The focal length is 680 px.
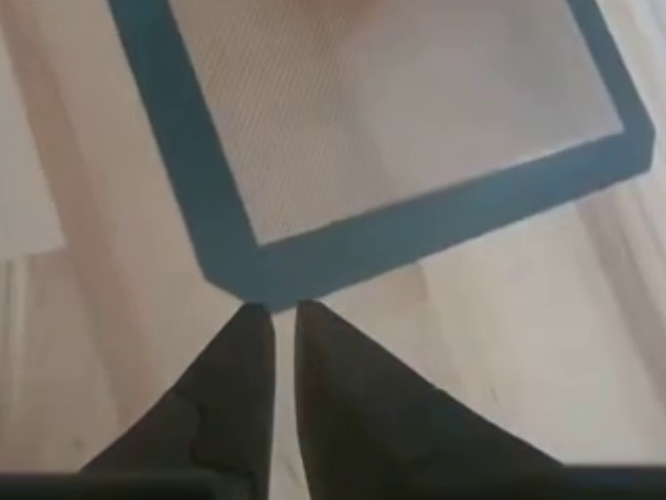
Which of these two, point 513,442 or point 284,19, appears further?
point 284,19

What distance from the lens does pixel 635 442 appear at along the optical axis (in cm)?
34.3

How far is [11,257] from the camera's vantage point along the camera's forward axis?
20.6 centimetres

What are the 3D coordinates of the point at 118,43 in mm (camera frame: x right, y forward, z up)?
(-81, 243, 78)

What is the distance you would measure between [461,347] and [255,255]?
0.331 feet

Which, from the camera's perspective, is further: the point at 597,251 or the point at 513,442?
the point at 597,251

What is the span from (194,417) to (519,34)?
351mm

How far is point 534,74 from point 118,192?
23.8cm

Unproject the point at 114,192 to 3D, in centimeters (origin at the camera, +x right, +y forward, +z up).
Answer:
(-7.7, 23.0, 2.0)

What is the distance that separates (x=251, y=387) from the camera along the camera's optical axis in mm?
76

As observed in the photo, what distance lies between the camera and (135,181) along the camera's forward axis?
0.235 m

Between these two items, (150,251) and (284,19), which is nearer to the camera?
(150,251)

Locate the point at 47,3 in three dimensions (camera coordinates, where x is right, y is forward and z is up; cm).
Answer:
(-10.4, 23.1, 9.0)

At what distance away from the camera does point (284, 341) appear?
0.253 meters

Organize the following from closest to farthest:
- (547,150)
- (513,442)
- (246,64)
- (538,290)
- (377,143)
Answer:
(513,442) → (246,64) → (377,143) → (538,290) → (547,150)

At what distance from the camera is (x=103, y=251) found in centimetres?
22.3

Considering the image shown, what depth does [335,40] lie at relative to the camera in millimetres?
301

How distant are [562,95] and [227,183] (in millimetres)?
210

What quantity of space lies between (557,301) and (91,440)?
8.82 inches

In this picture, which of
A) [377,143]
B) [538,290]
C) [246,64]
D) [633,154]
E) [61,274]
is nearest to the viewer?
[61,274]

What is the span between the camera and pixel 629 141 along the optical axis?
15.74 inches

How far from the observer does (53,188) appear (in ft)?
0.716

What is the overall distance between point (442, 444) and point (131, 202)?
18.8cm
